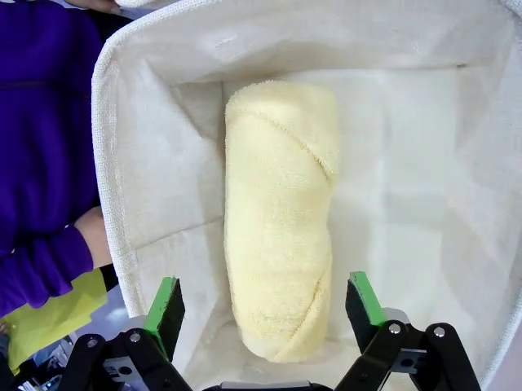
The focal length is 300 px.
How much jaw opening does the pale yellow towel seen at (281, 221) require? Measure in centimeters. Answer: About 7.2 cm.
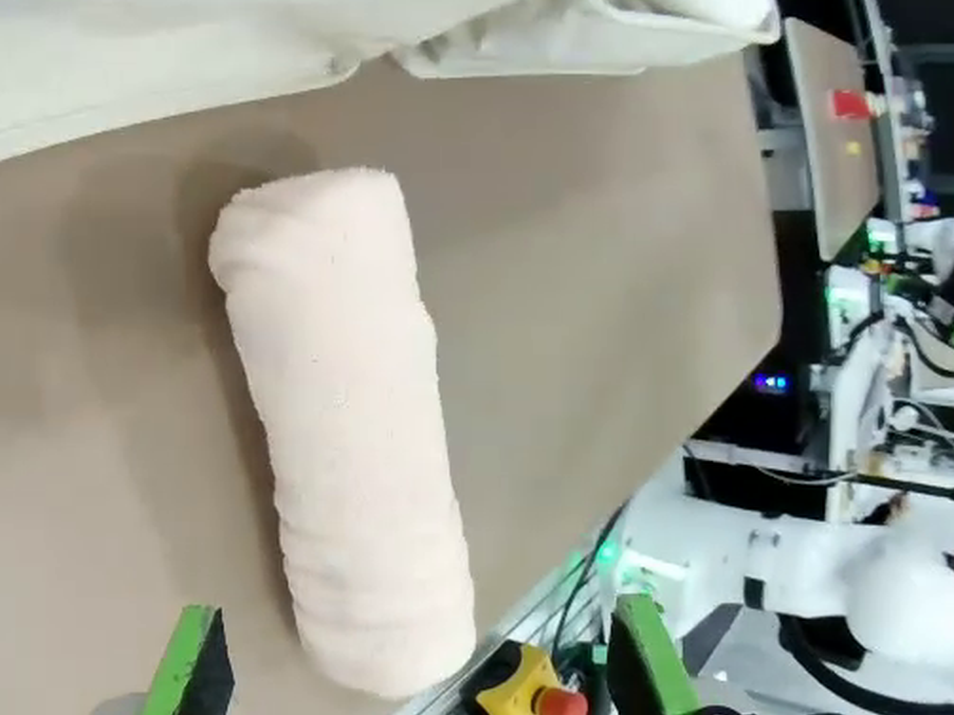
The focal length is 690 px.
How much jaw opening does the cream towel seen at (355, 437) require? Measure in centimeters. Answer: About 6.6 cm.
